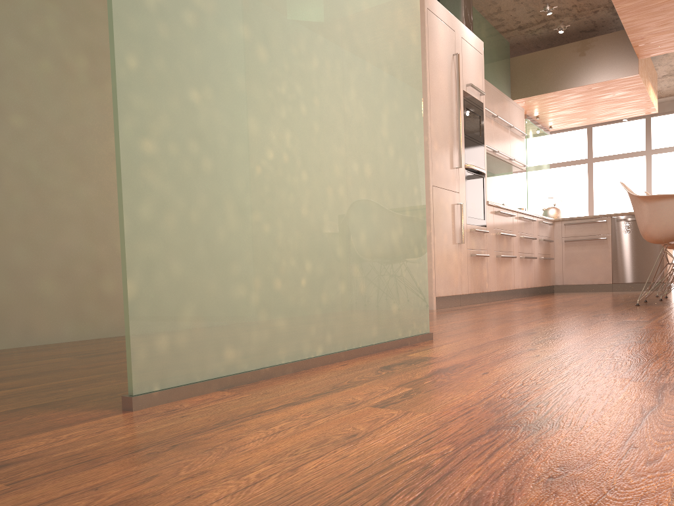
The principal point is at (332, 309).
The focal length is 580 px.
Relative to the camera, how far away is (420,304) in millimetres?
2119

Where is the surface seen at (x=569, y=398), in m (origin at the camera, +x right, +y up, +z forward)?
(0.43, -0.16, 1.07)

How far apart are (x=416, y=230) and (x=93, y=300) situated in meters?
1.61

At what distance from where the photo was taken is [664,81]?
9.78 m

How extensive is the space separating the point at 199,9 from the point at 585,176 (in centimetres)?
1177

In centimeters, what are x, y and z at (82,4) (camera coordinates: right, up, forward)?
(-118, 143, 273)

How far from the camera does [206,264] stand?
126 cm

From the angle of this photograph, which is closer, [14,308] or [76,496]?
[76,496]

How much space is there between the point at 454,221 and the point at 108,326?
277cm

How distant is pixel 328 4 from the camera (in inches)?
64.6

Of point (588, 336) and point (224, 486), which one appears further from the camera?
point (588, 336)

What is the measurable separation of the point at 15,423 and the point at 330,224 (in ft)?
3.08

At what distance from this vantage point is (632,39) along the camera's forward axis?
21.1ft

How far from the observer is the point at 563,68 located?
755 centimetres

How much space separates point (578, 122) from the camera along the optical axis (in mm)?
9257

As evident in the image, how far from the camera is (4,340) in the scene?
243 centimetres

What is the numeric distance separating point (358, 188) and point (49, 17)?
184 cm

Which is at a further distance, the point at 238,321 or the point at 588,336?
the point at 588,336

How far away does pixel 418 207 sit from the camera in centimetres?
211

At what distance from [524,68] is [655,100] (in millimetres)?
2359

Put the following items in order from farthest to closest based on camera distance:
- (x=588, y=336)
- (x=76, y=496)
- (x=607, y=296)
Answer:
(x=607, y=296) → (x=588, y=336) → (x=76, y=496)

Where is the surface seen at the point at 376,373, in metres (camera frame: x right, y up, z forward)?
(0.11, -0.16, 1.43)

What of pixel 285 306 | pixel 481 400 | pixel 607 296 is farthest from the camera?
pixel 607 296
